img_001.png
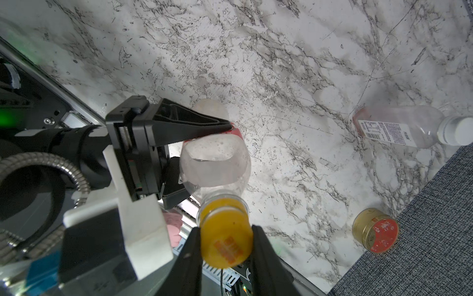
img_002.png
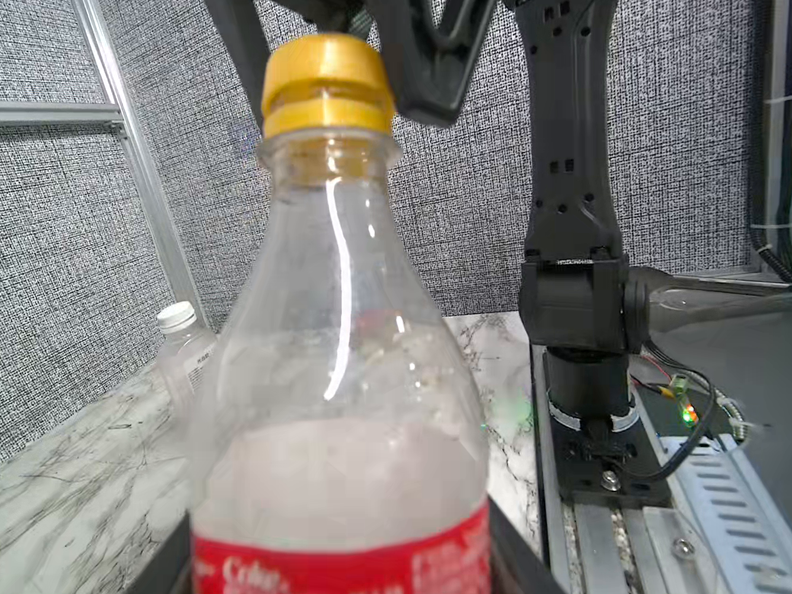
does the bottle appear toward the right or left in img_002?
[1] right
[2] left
[2]
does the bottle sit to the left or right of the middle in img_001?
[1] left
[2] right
[2]
